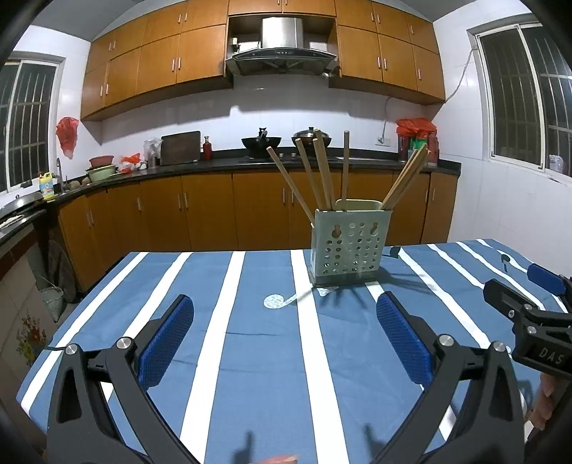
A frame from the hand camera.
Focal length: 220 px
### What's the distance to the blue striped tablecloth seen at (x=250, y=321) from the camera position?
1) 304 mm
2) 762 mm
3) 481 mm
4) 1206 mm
1

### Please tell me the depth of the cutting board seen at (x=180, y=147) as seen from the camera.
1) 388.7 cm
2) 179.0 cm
2

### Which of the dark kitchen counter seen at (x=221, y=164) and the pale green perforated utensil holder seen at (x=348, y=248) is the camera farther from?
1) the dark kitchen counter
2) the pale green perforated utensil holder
1

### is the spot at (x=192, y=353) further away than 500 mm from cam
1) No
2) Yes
1

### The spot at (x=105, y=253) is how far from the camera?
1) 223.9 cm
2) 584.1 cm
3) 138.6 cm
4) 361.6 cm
3

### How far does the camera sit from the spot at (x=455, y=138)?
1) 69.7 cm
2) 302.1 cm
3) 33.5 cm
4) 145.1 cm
4

